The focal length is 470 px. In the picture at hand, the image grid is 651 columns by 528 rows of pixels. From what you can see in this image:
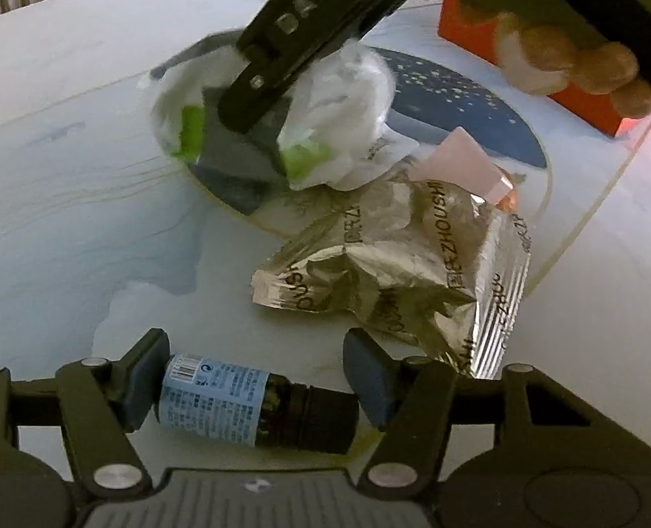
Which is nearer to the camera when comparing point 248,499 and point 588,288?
point 248,499

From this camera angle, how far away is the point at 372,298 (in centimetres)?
16.3

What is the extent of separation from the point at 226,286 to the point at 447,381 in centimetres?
11.9

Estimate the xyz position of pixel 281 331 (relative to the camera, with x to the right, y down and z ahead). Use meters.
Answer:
(-0.017, 0.026, 0.182)

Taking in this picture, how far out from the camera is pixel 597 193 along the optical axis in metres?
0.270

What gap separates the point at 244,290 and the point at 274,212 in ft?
0.158

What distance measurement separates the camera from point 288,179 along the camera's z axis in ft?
0.660

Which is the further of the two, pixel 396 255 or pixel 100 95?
pixel 100 95

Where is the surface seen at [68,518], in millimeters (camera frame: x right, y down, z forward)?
(-31, 34, 47)

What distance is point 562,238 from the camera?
0.236m

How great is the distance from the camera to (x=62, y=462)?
132 millimetres

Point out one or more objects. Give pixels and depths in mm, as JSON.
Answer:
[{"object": "crumpled silver bag", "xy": [405, 273], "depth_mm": 154}, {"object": "red box", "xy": [590, 107], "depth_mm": 328}, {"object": "small dark bottle", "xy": [255, 404], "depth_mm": 126}]

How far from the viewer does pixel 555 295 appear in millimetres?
208

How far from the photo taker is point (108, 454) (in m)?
0.064

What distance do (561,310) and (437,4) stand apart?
0.446 metres

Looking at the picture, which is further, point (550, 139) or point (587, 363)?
point (550, 139)

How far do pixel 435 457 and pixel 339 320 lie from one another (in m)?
0.119

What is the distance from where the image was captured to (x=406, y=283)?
0.507 ft
